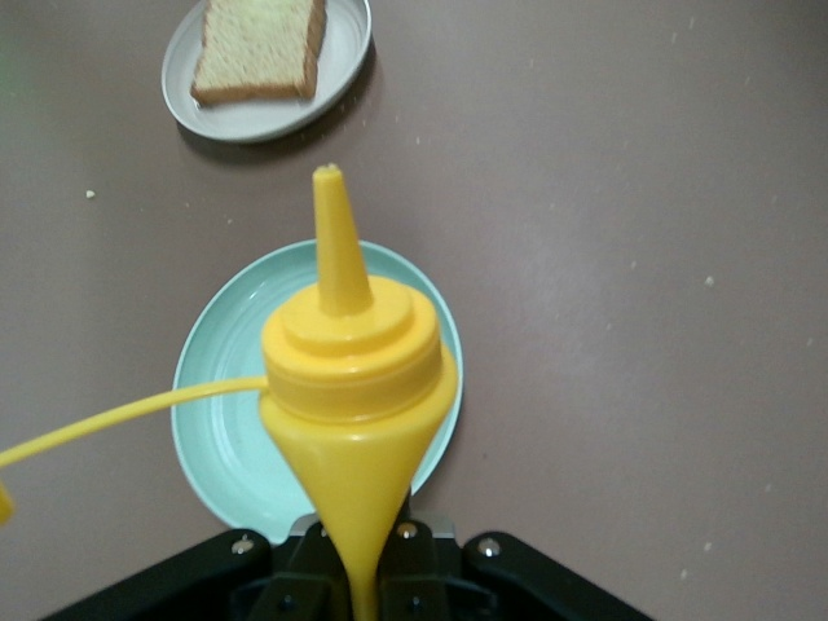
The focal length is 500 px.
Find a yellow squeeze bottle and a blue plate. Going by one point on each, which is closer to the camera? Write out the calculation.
Yellow squeeze bottle: at (355, 404), depth ≈ 9.0 cm
Blue plate: at (237, 471), depth ≈ 32.4 cm
Comparison: 9.0 < 32.4
Closer to the camera: yellow squeeze bottle
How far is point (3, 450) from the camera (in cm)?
38.3
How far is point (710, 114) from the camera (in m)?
0.35
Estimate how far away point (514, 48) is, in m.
0.41
